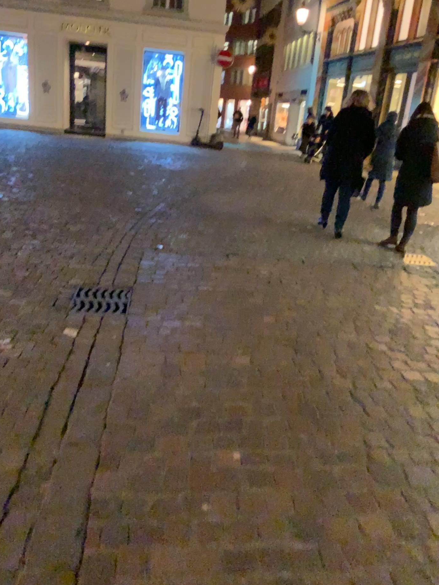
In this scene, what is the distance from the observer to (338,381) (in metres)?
2.61

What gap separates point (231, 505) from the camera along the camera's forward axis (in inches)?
68.8

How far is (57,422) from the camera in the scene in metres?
2.13

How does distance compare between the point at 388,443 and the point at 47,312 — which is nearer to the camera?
the point at 388,443

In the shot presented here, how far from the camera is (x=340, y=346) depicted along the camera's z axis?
3043 millimetres

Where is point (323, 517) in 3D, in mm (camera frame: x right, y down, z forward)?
(355, 765, 1722)

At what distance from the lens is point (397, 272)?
186 inches

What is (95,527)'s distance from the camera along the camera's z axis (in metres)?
1.62

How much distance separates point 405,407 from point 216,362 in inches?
38.2

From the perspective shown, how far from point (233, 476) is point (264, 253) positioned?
3.19 m

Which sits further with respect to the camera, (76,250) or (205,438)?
(76,250)

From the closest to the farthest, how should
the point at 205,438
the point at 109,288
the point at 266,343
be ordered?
the point at 205,438, the point at 266,343, the point at 109,288

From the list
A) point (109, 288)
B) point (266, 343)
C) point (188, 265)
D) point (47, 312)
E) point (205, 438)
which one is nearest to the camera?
point (205, 438)

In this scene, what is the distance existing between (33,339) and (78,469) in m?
1.15

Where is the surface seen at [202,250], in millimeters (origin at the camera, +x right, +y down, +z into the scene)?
(-162, -398, 4778)

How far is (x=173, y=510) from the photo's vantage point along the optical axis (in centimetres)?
171

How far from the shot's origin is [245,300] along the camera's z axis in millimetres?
3641

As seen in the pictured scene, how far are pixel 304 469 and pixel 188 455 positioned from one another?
455mm

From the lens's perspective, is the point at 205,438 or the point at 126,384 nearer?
the point at 205,438

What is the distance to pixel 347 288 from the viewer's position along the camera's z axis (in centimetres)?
410

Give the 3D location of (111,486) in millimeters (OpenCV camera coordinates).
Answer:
(-382, 689, 1800)

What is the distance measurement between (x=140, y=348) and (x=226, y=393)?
0.66m

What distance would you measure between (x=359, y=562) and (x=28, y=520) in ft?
3.46
